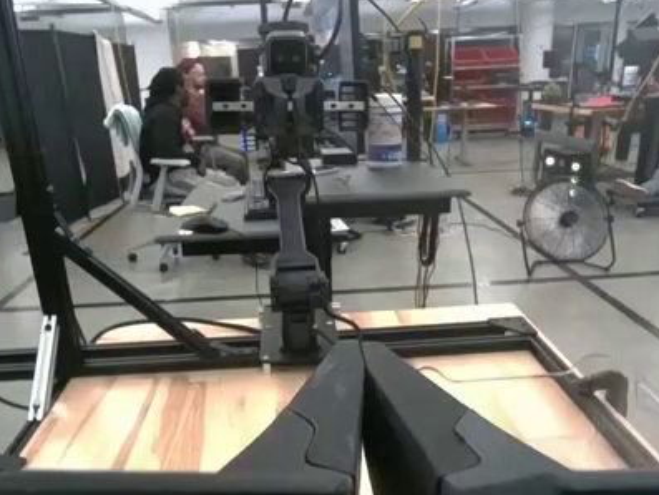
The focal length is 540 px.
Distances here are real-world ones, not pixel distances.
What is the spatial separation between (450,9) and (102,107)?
284.6cm

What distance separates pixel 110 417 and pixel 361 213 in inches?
30.13

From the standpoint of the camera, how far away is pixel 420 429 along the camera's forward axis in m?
0.07

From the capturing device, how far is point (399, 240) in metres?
3.86

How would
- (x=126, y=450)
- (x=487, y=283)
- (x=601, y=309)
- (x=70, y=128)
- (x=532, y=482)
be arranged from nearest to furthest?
(x=532, y=482) < (x=126, y=450) < (x=601, y=309) < (x=487, y=283) < (x=70, y=128)

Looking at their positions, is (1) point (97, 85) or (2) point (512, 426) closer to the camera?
(2) point (512, 426)

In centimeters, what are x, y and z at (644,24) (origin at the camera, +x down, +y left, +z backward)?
(-173.7, -245.2, -432.7)

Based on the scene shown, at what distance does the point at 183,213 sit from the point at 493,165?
3.67 m

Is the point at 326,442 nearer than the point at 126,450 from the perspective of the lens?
Yes

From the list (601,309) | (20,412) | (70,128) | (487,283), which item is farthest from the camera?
(70,128)

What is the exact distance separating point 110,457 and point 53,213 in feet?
1.12

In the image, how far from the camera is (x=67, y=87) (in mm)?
3570

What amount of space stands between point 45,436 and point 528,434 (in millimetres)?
612

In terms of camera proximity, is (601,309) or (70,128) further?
(70,128)

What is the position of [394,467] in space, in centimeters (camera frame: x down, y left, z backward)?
(3.2, -0.9, -7.8)

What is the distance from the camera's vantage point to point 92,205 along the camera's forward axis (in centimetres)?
371.6

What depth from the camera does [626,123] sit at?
4.22m

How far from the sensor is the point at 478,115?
463.4 centimetres

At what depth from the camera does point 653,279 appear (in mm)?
3284

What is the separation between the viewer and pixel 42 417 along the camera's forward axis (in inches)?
27.93

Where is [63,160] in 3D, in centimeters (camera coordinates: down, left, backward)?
(-56.6, 173.1, -345.6)

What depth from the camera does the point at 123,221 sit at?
13.612ft

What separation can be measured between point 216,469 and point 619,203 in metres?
4.59
